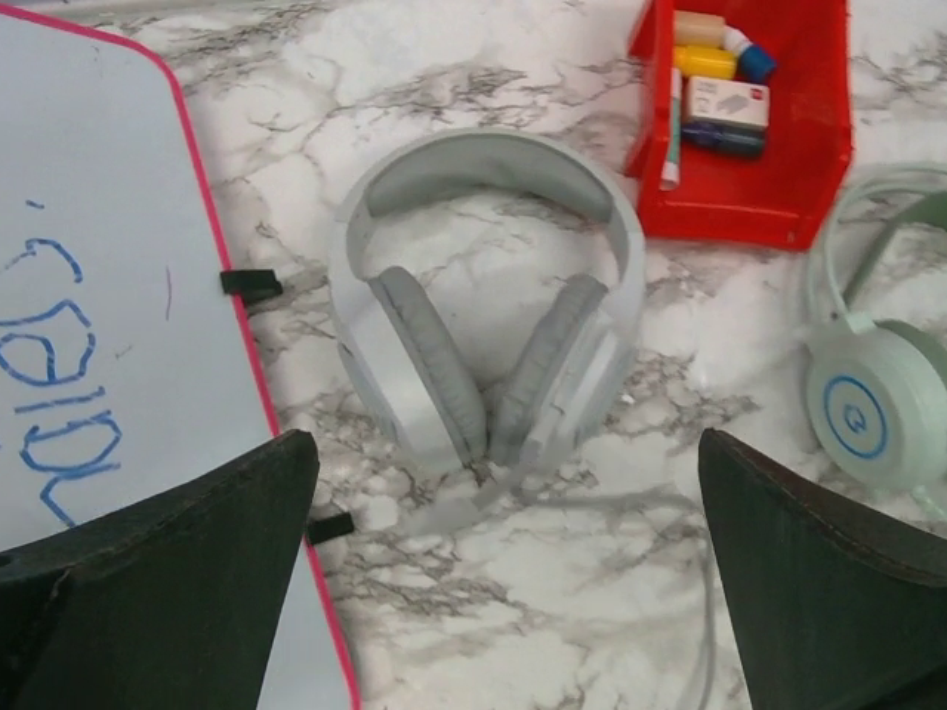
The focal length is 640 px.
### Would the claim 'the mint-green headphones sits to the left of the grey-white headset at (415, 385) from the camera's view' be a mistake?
Yes.

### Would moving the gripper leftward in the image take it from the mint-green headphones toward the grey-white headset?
Yes.

